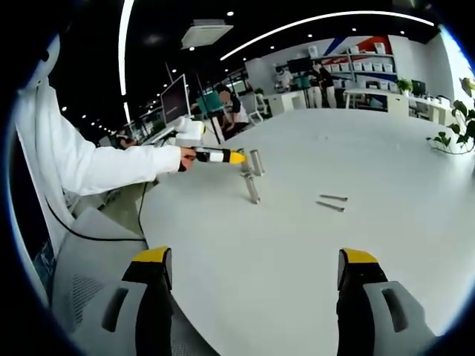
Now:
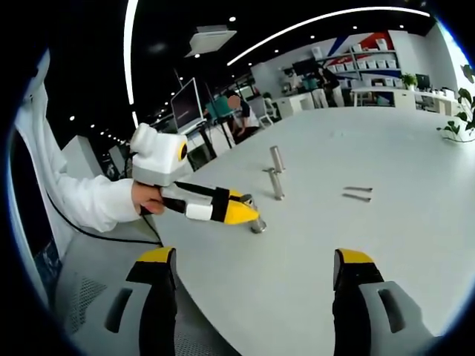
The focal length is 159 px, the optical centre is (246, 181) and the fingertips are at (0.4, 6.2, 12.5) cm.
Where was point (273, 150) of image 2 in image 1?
[253, 154]
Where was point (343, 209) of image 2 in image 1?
[315, 218]
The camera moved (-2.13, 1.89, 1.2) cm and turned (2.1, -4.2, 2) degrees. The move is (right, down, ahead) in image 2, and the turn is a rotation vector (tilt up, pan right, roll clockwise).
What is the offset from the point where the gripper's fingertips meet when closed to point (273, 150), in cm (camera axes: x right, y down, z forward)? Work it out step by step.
In image 1: (253, 154)
Lens distortion: small
With the camera's turn undone = (253, 154) rotated by (-2.1, 4.2, -2) degrees = (264, 159)
Disparity in x = 264 − 273 = -9 px, too small to triangulate
Estimated depth ≈ 35.3 cm
Right of the camera ≈ 6.1 cm
Down from the camera ≈ -7.0 cm
From the fingertips = (right, down, depth) − fingertips = (6.1, -7.0, 35.3) − (0.4, 6.2, 12.5) = (5.7, -13.2, 22.8) cm
If I closed now, would that point be between the fingertips? no
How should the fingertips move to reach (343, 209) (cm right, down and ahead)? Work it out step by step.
In image 1: (315, 218)
Lens distortion: too large to triangulate
Estimated depth ≈ 21.0 cm
Right of the camera ≈ 14.9 cm
Down from the camera ≈ 4.4 cm
From the fingertips = (right, down, depth) − fingertips = (14.9, 4.4, 21.0) − (0.4, 6.2, 12.5) = (14.5, -1.8, 8.5) cm
If I closed now, would that point be between the fingertips? no
